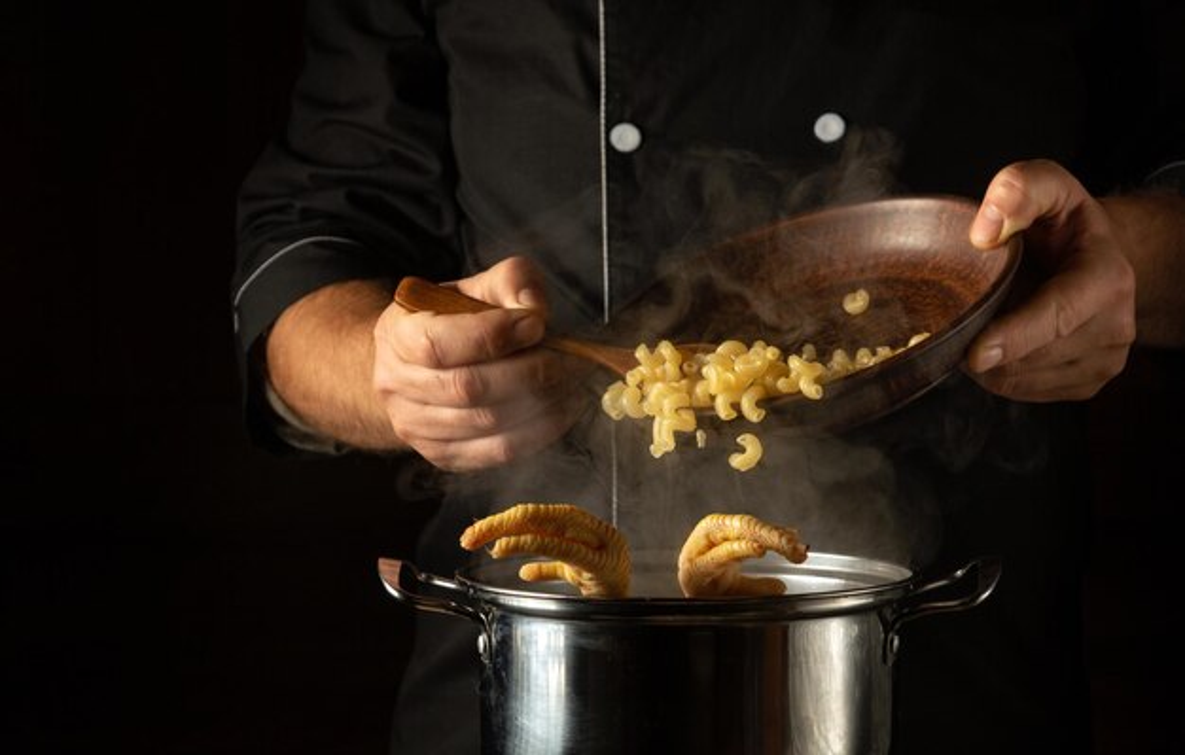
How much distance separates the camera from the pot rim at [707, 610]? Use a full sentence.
Along the camera's viewing axis, the pot rim at [707, 610] is 114.9 cm out.

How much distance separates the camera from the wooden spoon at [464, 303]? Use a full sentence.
Along the camera's viewing axis, the wooden spoon at [464, 303] is 144.3 cm out.

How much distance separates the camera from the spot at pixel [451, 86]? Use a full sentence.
Along the camera's viewing axis, the spot at pixel [451, 86] is 178.5 cm out.

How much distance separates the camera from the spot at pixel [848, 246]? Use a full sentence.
Along the camera's viewing axis, the spot at pixel [848, 246] is 145.2 cm out.

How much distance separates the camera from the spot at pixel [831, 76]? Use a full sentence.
Along the camera's viewing axis, the spot at pixel [831, 76] is 165.7 cm out.

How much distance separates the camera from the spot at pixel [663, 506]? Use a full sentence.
Along the camera's viewing axis, the spot at pixel [663, 506] is 165.9 cm out.

